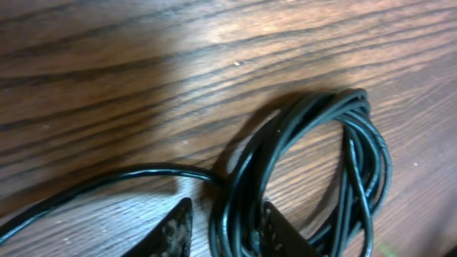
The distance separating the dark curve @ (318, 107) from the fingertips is 6.4 cm.
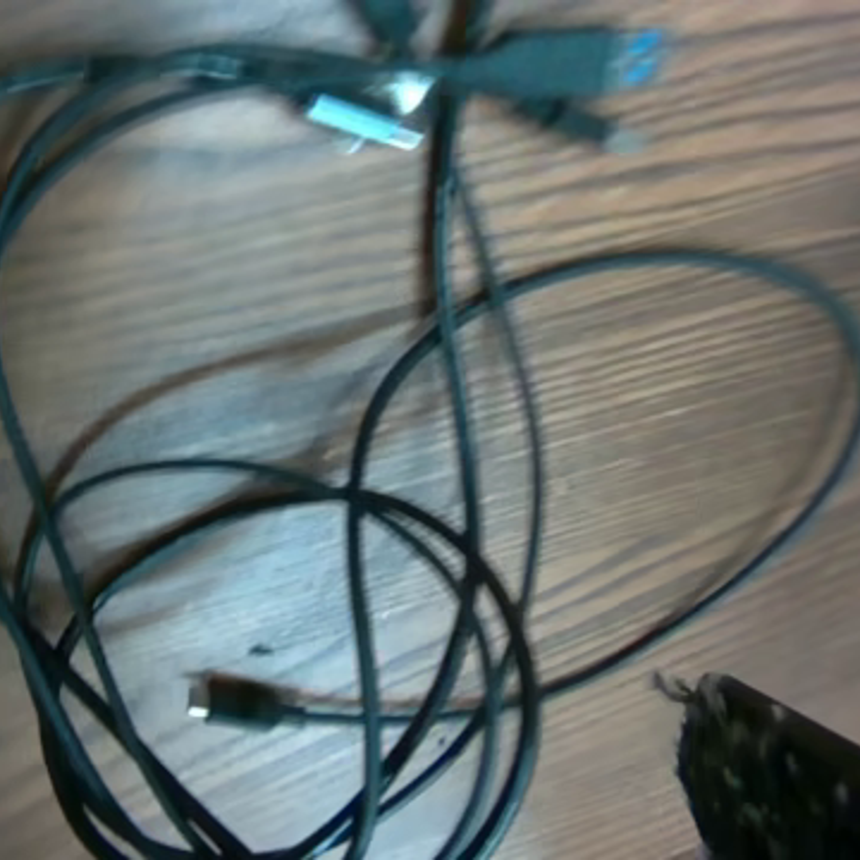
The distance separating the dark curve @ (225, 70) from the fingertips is 13.6 cm.
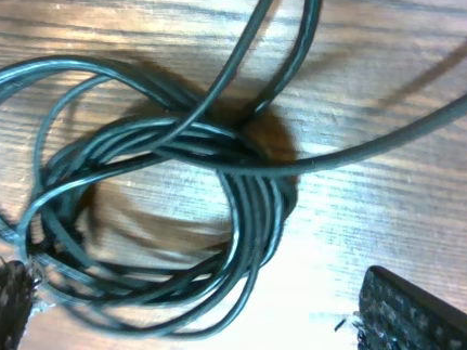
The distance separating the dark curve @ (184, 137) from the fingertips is 5.3 cm.
